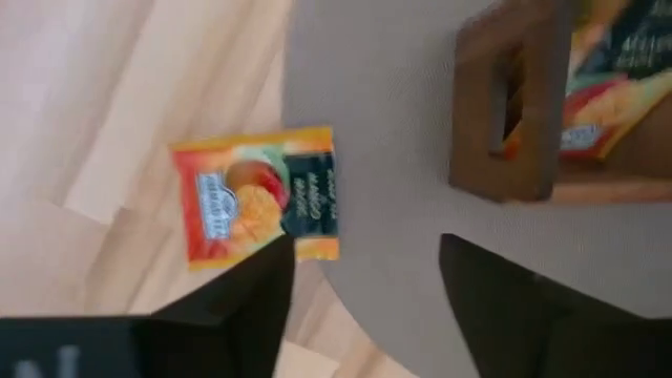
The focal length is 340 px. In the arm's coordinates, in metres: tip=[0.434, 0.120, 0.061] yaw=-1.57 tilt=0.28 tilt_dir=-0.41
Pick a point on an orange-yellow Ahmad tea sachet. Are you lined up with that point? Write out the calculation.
Orange-yellow Ahmad tea sachet: at (257, 177)
Spot straight below the gripper: (344, 217)
Gap right in the picture ~ -0.043 m
Gap up in the picture ~ 0.021 m
Picture right, in the arm's axes = (cos(yaw), sin(yaw)) = (cos(-1.57), sin(-1.57)) = (0.001, -1.000)
Picture up, in the arm's axes = (-sin(yaw), cos(yaw)) = (1.000, 0.001)
Move = gap right * picture right + gap up * picture up = -0.043 * (0.001, -1.000) + 0.021 * (1.000, 0.001) = (0.021, 0.043) m
New position = tip + move = (0.434, 0.120) + (0.021, 0.043) = (0.455, 0.163) m
Distance to move = sqrt(0.021**2 + 0.043**2) = 0.048 m
Lined up (within 0.02 m)? 0.048 >= 0.02, so no
